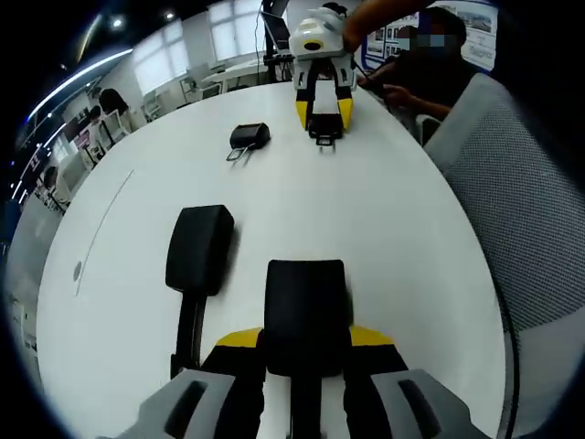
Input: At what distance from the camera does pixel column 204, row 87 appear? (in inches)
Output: 53.9 inches
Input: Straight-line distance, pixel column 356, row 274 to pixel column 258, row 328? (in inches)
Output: 3.2 inches
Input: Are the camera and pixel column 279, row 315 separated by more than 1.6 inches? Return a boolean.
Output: true
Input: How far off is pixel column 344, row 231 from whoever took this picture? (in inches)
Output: 6.4 inches
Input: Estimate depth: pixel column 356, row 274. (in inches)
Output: 5.5 inches
